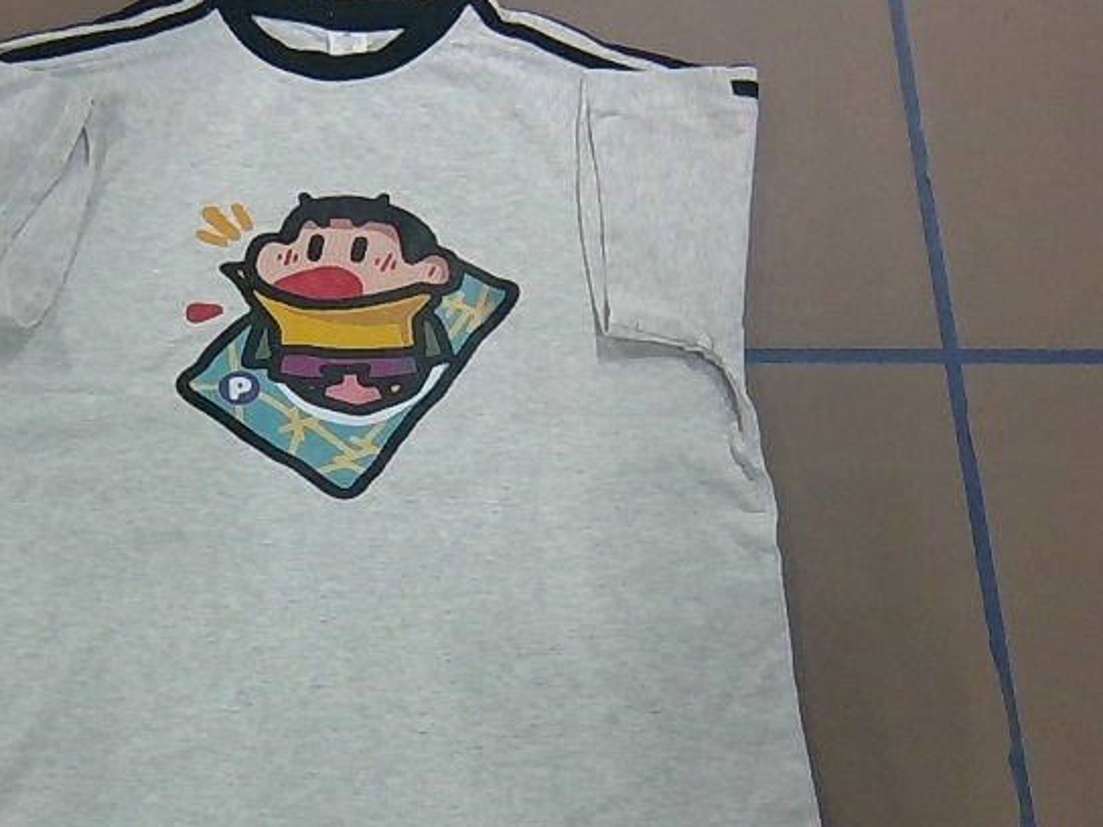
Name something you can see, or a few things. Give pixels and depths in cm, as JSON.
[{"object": "grey cartoon print t-shirt", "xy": [329, 607], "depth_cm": 83.9}]
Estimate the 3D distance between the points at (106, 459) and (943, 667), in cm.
51.4
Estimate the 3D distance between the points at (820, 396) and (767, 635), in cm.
16.7
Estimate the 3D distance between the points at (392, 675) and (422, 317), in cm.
23.6
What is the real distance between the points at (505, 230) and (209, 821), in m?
0.425
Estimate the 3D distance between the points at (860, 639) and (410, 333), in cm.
33.1
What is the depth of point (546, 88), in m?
0.972
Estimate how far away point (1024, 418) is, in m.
0.891
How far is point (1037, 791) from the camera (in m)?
0.806
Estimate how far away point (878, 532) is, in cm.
86.1
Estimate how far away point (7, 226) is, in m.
0.924
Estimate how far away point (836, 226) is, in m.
0.939
